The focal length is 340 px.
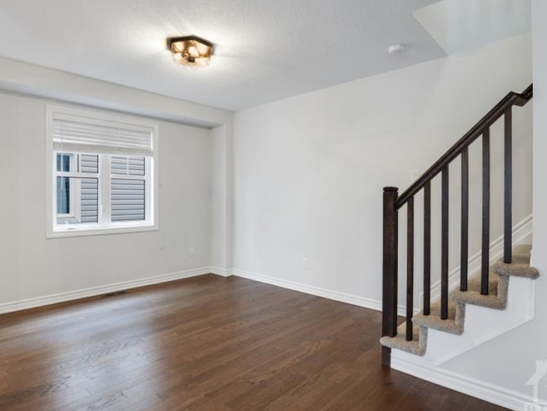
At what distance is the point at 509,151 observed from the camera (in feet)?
6.24

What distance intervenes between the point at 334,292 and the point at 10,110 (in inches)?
153

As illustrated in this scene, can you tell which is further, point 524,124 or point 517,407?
point 524,124

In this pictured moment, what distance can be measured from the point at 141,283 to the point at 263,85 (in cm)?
292

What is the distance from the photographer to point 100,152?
3.94 m

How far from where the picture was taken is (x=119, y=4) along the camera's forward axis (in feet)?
6.95

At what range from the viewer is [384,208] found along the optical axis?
7.75 feet

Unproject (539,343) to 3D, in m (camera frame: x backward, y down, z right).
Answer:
(-1.81, 0.71, 1.37)

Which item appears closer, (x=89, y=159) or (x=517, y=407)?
(x=517, y=407)

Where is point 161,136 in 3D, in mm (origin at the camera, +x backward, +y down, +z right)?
(-4479, -940, -1528)

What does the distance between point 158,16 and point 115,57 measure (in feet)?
2.94

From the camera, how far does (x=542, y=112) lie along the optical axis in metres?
1.80

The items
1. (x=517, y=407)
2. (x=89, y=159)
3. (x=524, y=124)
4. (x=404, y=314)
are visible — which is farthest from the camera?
(x=89, y=159)

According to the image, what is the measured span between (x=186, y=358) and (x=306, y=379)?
2.84ft

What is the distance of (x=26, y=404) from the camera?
6.10 ft

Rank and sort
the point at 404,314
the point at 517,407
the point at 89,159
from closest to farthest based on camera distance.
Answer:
the point at 517,407 → the point at 404,314 → the point at 89,159

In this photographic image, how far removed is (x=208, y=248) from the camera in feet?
16.8

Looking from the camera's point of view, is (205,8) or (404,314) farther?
(404,314)

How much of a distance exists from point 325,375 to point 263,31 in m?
2.48

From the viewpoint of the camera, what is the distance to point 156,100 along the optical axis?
4015mm

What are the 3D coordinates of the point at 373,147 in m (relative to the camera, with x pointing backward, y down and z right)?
(-3.51, -0.60, 1.03)

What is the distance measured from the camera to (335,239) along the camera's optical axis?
3822mm

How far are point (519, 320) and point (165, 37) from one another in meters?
2.99
